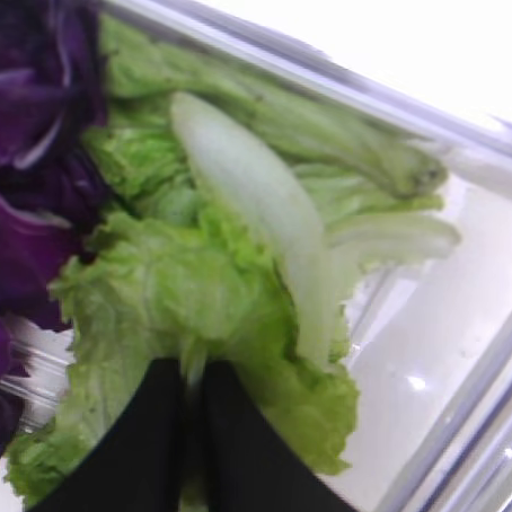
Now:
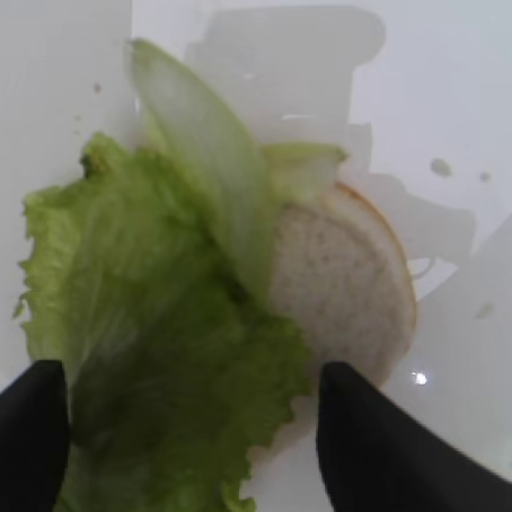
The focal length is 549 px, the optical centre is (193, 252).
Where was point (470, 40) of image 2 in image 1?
out of view
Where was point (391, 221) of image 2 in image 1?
out of view
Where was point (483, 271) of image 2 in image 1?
out of view
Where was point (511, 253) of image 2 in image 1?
out of view
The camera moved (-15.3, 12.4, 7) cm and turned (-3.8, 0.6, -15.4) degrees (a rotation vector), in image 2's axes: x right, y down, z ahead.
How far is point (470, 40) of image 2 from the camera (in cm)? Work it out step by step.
Same point in image 1: out of view, so can't triangulate
Estimated depth ≈ 11.9 cm
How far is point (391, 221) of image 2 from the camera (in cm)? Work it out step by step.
Same point in image 1: out of view, so can't triangulate
Estimated depth ≈ 13.5 cm
